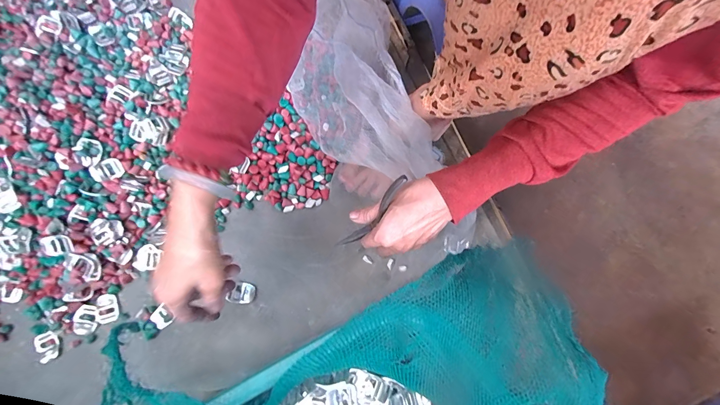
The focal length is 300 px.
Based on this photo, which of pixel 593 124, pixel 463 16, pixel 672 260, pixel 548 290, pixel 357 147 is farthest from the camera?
pixel 672 260

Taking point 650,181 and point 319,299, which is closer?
point 319,299

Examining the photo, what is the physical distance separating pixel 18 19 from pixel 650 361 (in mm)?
1255

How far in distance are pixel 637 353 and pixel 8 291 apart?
1075 mm

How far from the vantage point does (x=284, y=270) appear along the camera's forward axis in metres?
0.444

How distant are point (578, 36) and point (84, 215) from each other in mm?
600

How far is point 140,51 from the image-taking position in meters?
0.514

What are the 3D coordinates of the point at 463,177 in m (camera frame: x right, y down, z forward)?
(0.095, -0.023, 0.276)

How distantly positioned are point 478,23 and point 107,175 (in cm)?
53.4

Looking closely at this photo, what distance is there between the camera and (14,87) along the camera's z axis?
42.4cm

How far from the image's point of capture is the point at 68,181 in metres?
0.442

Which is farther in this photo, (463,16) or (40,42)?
(40,42)

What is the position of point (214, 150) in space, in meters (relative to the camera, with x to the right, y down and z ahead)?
(-0.122, -0.043, 0.252)

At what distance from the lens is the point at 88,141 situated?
1.468ft

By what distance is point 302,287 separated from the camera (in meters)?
0.441

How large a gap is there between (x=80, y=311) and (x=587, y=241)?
0.883 metres

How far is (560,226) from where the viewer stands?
59.9 cm

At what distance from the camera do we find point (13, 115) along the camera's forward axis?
41.2 centimetres

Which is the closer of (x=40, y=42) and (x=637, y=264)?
(x=40, y=42)

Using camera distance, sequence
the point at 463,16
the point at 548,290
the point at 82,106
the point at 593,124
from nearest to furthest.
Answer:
1. the point at 463,16
2. the point at 593,124
3. the point at 548,290
4. the point at 82,106

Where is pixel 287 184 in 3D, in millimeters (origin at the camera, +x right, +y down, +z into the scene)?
(-114, -29, 475)

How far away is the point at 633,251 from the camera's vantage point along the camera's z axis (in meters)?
0.605

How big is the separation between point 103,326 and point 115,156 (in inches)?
9.95
